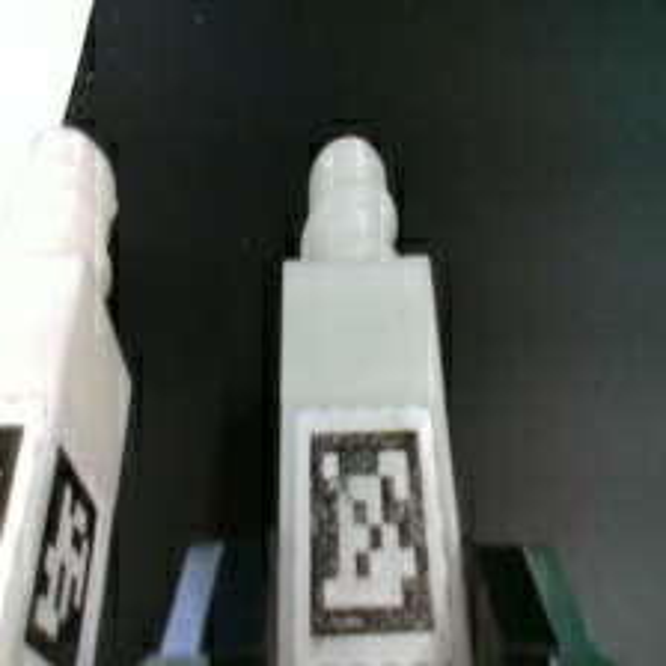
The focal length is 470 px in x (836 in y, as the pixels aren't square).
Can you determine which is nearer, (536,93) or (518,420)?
(518,420)

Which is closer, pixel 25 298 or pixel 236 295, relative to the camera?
pixel 25 298

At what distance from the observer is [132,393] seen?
0.12 m

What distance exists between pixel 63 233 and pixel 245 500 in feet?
0.17

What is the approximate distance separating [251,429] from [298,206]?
43 mm

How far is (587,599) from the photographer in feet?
0.35

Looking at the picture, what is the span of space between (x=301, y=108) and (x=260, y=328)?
49mm

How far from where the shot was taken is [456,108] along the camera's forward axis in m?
0.16

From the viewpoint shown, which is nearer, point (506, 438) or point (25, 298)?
point (25, 298)

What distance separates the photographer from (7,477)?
0.08 meters

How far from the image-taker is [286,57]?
16.0cm

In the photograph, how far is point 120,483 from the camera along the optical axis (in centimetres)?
11.0

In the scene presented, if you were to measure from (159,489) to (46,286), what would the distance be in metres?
0.04

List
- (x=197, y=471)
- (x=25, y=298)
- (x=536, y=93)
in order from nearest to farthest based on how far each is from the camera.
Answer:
1. (x=25, y=298)
2. (x=197, y=471)
3. (x=536, y=93)

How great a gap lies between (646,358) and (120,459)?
0.14m

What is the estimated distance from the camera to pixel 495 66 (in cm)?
16.5

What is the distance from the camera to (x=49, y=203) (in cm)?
10.4

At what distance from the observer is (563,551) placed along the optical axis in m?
0.11

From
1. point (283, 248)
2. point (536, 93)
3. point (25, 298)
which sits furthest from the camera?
point (536, 93)

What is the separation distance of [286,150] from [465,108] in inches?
2.37

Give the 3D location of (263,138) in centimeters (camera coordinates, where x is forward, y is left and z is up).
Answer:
(14.8, 2.3, 3.4)

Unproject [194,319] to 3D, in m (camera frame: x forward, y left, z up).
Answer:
(0.125, 0.038, 0.001)

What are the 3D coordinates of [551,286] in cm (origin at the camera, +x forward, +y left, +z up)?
(13.6, -6.2, 0.7)
